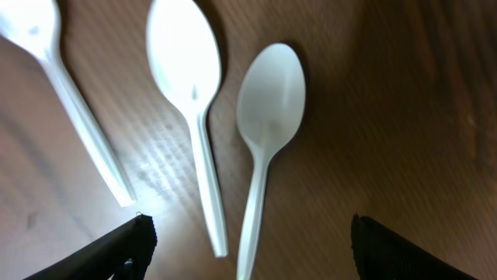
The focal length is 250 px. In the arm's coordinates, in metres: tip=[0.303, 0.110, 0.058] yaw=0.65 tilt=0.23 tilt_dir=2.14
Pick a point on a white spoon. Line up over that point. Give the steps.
White spoon: at (29, 16)
Where the gripper would land: (247, 167)
Offset right in the image ≈ -0.121 m
Offset up in the image ≈ 0.089 m
Image right, in the arm's axes = (cos(yaw), sin(yaw)) = (cos(0.65), sin(0.65)) = (0.796, 0.605)
Image up, in the arm's axes = (-sin(yaw), cos(yaw)) = (-0.605, 0.796)
Move = offset right × image right + offset up × image up = -0.121 × (0.796, 0.605) + 0.089 × (-0.605, 0.796) = (-0.150, -0.002) m
Goal = tip + move = (0.303, 0.110) + (-0.150, -0.002) = (0.153, 0.108) m
Length of the move = √((-0.150)² + (-0.002)²) = 0.150 m
Lined up already (within 0.02 m)? 0.150 ≥ 0.02, so no
